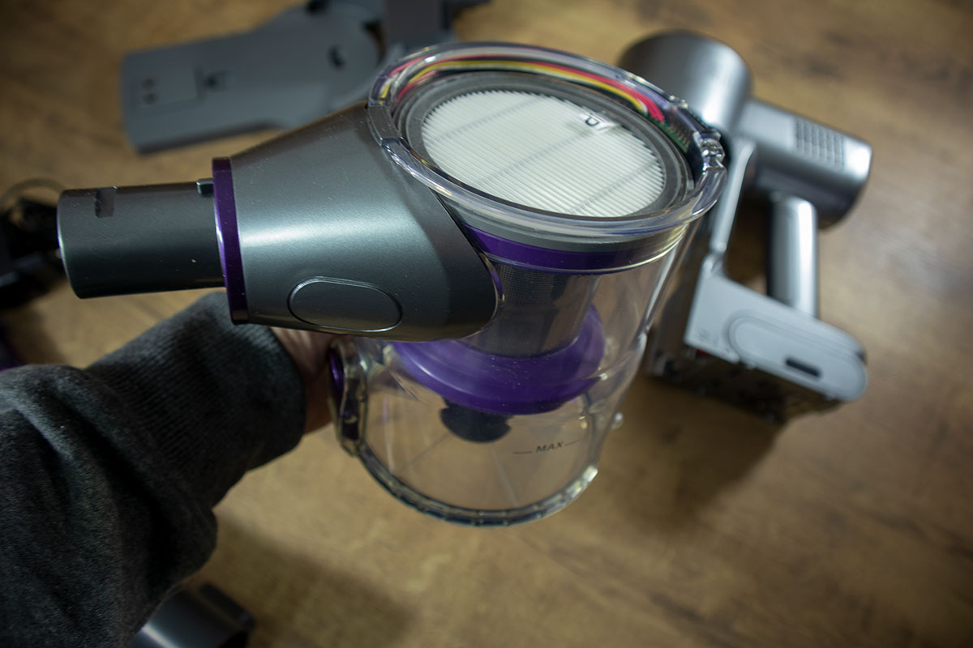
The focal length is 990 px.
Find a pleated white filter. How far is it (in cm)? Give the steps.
Pixel: (543, 152)
Opposite edges: (424, 123), (662, 184)
Size in pixels = √((662 − 424)² + (184 − 123)²) = 246 px
Actual size ≈ 9.5 cm
Depth = focal length × actual size / size in pixels = 990 × 9.5 / 246 = 38.2 cm
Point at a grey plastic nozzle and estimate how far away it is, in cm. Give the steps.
Pixel: (139, 238)
Opposite edges: (59, 240), (215, 238)
Size in pixels = √((215 − 59)² + (240 − 238)²) = 156 px
Actual size ≈ 5.6 cm
Depth = focal length × actual size / size in pixels = 990 × 5.6 / 156 = 35.5 cm
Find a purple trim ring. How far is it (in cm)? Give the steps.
Pixel: (507, 372)
Opposite edges: (409, 374), (597, 370)
Size in pixels = √((597 − 409)² + (374 − 370)²) = 188 px
Actual size ≈ 7.9 cm
Depth = focal length × actual size / size in pixels = 990 × 7.9 / 188 = 41.6 cm
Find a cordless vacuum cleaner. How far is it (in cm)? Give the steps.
Pixel: (443, 262)
Opposite edges: (63, 257), (671, 262)
Size in pixels = √((671 − 63)² + (262 − 257)²) = 608 px
Actual size ≈ 23.2 cm
Depth = focal length × actual size / size in pixels = 990 × 23.2 / 608 = 37.8 cm
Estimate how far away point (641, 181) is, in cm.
38.5
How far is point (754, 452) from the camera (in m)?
0.621
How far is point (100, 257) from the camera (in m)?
0.357
